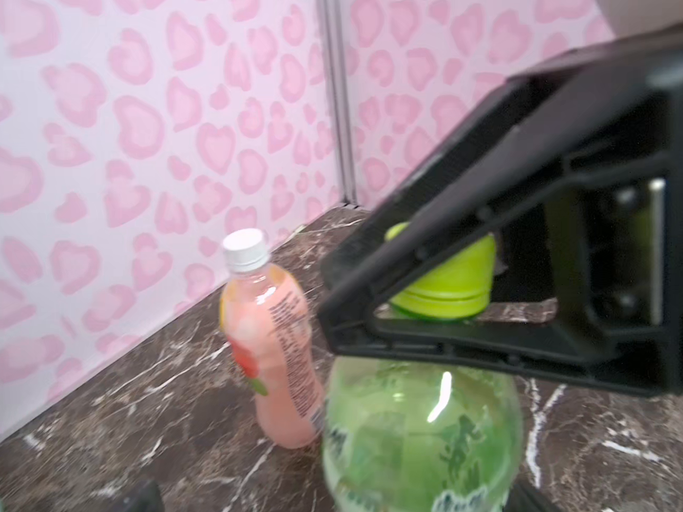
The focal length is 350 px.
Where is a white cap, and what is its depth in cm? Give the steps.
Location: (246, 249)
Edge pixels: (225, 257), (266, 243)
Size in the image = √((266 − 225)² + (257 − 243)²) = 43 px
Real size ≈ 3.0 cm
Distance = focal length × real size ÷ size in the image = 350 × 3.0 ÷ 43 = 24.4 cm
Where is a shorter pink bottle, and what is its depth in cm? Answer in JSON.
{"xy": [274, 359], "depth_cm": 27.5}
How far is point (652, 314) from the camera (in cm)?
7.3
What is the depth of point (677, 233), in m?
0.066
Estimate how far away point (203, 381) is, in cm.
44.3
